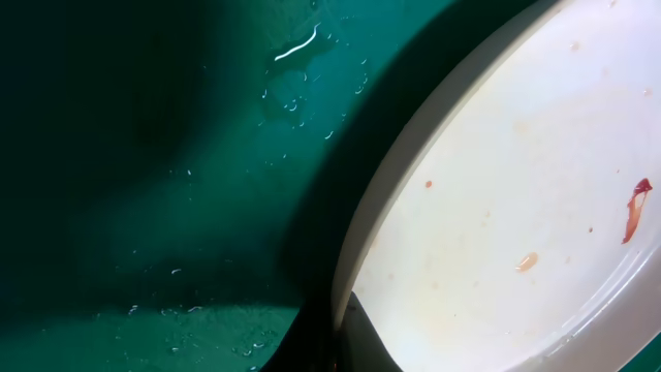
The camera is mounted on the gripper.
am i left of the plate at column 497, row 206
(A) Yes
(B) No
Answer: A
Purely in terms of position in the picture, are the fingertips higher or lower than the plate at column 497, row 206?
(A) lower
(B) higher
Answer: A
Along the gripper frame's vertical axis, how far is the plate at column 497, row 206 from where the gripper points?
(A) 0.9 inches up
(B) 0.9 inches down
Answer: A
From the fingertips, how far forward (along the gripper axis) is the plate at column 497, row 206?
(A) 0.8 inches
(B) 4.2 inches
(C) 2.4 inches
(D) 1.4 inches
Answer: A
